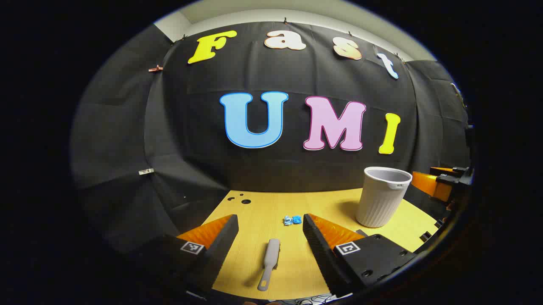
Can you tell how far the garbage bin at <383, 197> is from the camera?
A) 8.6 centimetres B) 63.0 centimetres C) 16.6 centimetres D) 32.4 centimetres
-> D
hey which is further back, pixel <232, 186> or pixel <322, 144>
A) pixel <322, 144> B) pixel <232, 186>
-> B
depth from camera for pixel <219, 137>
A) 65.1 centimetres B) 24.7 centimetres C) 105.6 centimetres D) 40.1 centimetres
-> A
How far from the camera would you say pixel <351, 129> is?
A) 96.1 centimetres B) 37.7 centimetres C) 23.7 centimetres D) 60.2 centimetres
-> D
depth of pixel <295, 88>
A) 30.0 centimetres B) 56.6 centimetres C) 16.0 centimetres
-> B
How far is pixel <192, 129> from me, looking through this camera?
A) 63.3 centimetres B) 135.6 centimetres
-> A
